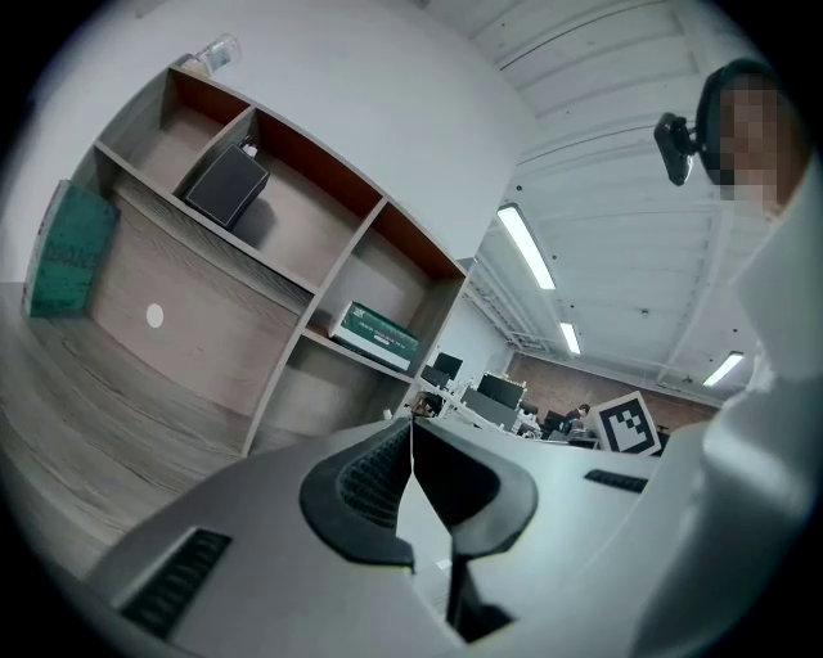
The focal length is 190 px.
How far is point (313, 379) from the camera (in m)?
0.426
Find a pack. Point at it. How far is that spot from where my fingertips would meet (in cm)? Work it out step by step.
Where the fingertips would meet: at (424, 415), depth ≈ 11.0 cm
Pack: at (374, 336), depth ≈ 34.1 cm
Ahead = object depth - fingertip depth = 34.1 - 11.0 = 23.1 cm
Right of the fingertips ≈ -7.2 cm
Down from the fingertips ≈ -3.6 cm
Distance = √(ahead² + right² + down²) = √(23.1² + (-7.2)² + (-3.6)²) = 24.5 cm
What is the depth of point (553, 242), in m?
1.866
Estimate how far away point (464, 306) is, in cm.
407.8
